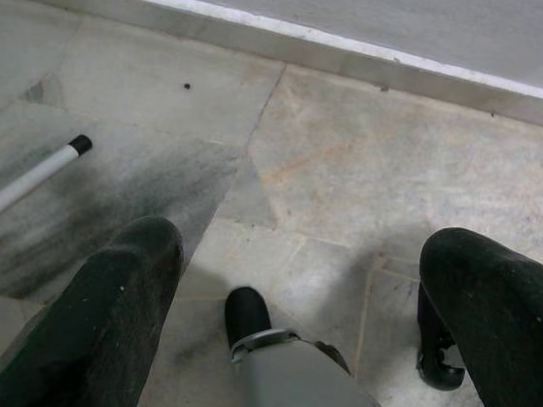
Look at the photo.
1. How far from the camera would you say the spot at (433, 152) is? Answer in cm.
68.1 cm
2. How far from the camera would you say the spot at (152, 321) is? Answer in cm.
8.2 cm
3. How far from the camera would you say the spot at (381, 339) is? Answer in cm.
63.3 cm
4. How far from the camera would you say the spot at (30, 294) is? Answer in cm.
62.7 cm
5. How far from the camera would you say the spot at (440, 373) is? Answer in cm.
58.1 cm
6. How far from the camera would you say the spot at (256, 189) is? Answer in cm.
66.2 cm
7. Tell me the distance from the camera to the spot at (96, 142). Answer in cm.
66.3 cm
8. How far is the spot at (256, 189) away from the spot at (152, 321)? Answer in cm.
58.2 cm
